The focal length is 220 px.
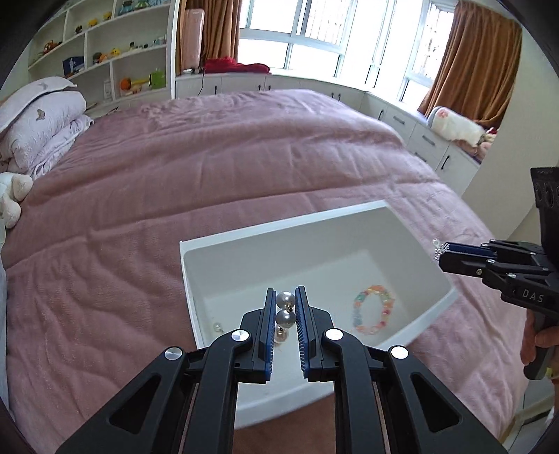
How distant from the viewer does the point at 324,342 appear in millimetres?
77

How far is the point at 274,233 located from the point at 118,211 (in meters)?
0.331

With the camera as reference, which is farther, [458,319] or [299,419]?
[458,319]

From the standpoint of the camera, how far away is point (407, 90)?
5.637 ft

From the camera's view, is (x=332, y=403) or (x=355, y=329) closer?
(x=332, y=403)

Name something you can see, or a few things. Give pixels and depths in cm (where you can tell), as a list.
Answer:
- silver tassel earring (438, 248)
- white bin (266, 231): 23.2 cm
- pastel bead bracelet (373, 308)
- small pearl earring (217, 327): 25.0 cm
- pink bedspread (209, 175): 41.1 cm
- pearl drop earring (283, 307): 11.7 cm

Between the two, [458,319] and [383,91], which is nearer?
[458,319]

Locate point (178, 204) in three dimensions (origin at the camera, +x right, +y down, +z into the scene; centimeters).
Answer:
(-19.1, -6.8, 36.2)

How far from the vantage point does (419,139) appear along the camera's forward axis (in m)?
1.335

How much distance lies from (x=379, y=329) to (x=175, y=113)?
1.013 meters

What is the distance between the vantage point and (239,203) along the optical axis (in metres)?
0.383

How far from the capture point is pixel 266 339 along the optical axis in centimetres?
8.0

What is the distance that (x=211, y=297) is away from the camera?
0.274 m

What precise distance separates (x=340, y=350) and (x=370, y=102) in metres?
2.313

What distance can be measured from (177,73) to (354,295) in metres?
1.858

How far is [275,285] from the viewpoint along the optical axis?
0.300 m

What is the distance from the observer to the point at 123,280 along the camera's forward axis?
0.264 metres

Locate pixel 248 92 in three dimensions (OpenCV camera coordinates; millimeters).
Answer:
(-181, -823, 965)
